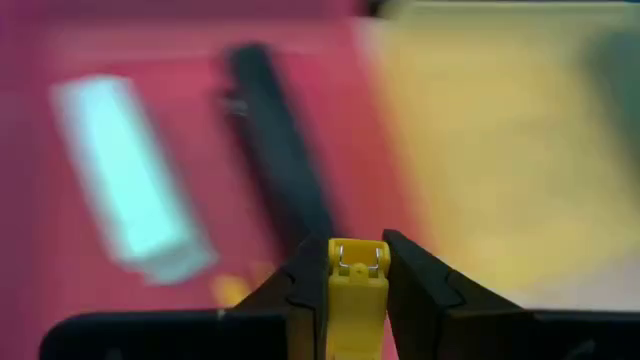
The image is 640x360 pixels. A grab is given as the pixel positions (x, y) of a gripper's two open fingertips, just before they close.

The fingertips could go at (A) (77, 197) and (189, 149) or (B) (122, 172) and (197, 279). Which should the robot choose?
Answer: A

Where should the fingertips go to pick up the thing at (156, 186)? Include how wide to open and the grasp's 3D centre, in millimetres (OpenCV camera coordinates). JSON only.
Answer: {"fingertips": [[93, 202], [187, 168]], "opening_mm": 50, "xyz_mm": [-100, 1, 178]}

